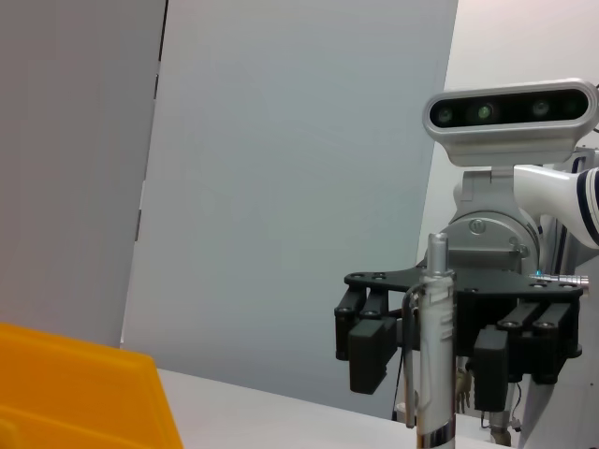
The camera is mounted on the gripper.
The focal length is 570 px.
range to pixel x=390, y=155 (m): 0.769
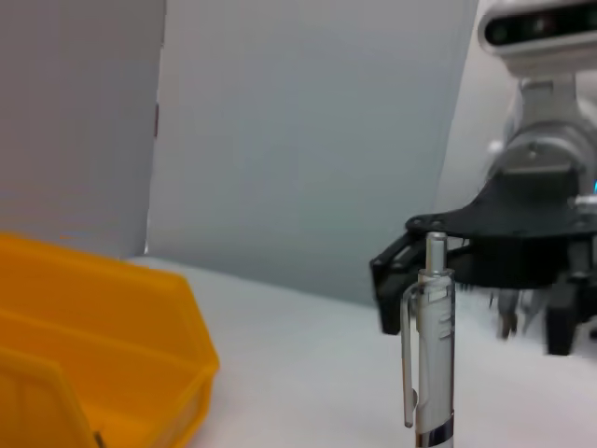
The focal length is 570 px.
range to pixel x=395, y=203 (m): 0.773
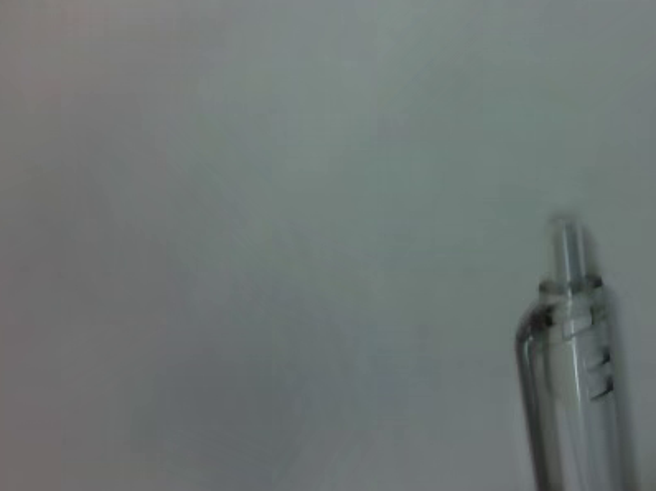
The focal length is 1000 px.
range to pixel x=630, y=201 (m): 0.175
